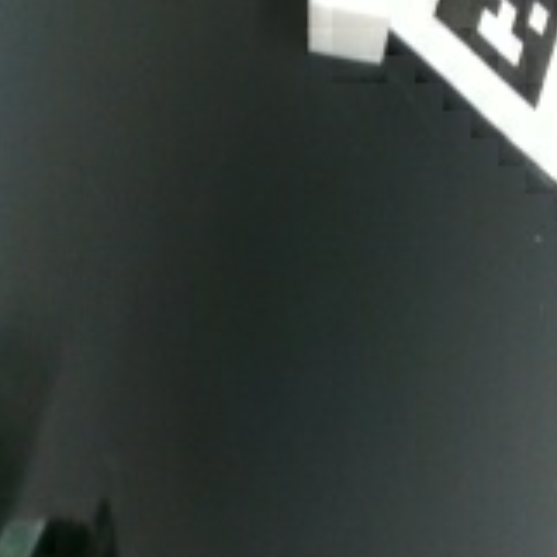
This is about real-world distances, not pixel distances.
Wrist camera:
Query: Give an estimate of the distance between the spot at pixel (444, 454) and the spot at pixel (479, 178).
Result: around 2.6 inches
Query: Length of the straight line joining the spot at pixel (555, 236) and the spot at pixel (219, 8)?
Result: around 5.9 inches
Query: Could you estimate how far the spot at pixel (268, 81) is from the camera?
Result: around 9.1 inches
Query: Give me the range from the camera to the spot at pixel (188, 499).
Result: around 8.6 inches
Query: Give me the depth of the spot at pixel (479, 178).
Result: around 8.7 inches
